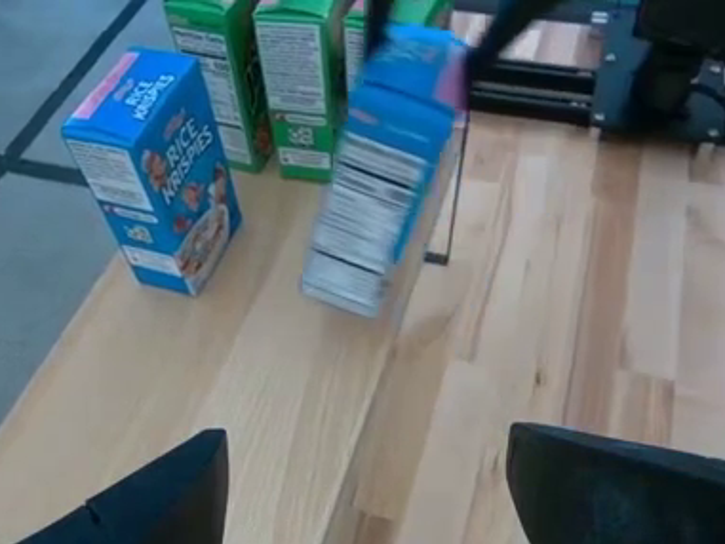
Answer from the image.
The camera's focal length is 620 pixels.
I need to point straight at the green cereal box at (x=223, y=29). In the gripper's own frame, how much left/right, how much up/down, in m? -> 0.060 left; 0.108 up
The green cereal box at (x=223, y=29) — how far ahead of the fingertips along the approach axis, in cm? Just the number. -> 29.8
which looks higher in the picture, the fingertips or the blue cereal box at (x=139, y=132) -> the blue cereal box at (x=139, y=132)
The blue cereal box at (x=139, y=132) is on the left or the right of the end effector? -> left
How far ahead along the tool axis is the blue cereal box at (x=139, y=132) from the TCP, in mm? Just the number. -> 215
